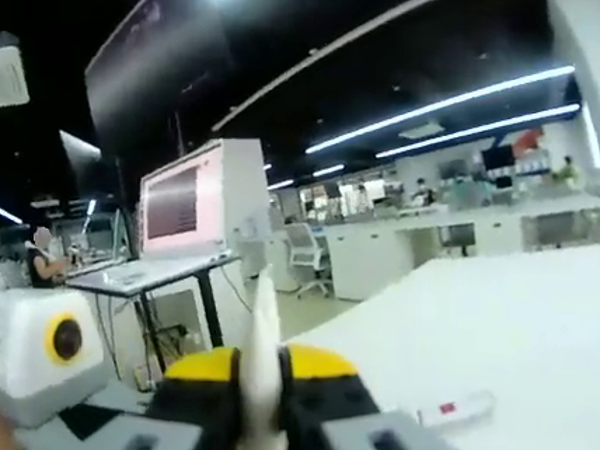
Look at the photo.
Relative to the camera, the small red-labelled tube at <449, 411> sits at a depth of 8.5 in.
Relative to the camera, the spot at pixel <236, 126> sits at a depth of 175.5 in.
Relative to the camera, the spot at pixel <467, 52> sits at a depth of 105.7 in.
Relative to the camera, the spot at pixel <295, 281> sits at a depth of 142.0 in.
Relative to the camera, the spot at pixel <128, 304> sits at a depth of 58.5 in.
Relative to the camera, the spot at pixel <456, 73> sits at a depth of 124.7 in.
